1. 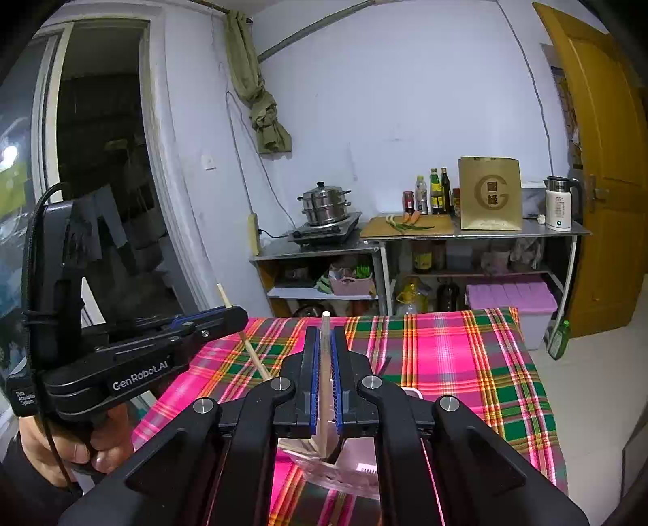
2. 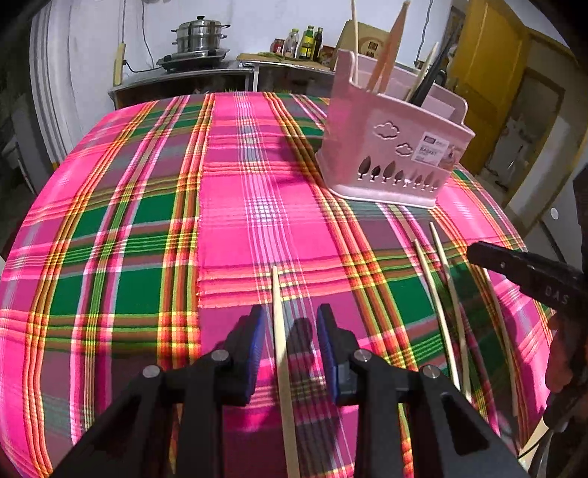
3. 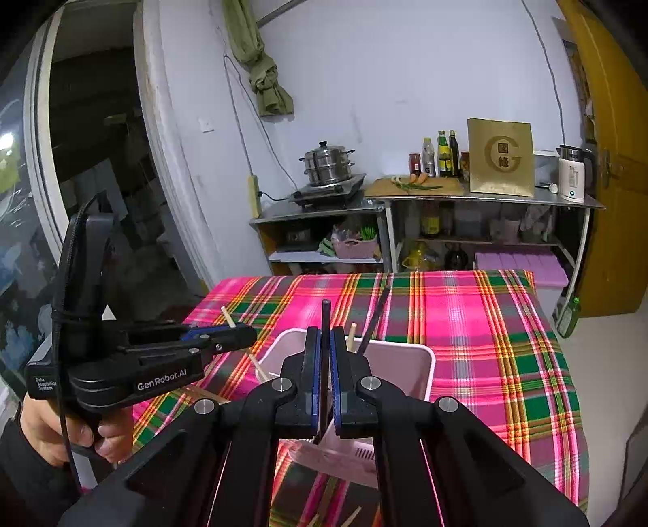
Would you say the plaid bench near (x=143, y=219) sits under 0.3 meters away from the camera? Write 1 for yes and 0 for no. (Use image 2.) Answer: 1
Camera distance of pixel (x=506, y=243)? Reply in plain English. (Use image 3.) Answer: 1.08 meters from the camera.
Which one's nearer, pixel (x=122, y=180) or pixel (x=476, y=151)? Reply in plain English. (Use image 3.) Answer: Pixel (x=476, y=151) is closer to the camera.
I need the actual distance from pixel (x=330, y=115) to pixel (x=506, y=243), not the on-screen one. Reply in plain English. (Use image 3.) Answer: Straight line: 1.25 meters.
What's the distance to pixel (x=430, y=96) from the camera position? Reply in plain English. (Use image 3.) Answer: 1.01 meters, roughly.
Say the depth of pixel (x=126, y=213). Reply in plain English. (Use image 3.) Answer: Maybe 1.93 meters.
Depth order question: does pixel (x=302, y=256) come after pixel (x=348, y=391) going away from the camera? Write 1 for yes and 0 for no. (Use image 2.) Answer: 1
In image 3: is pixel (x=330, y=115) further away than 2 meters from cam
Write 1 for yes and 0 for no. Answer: 0
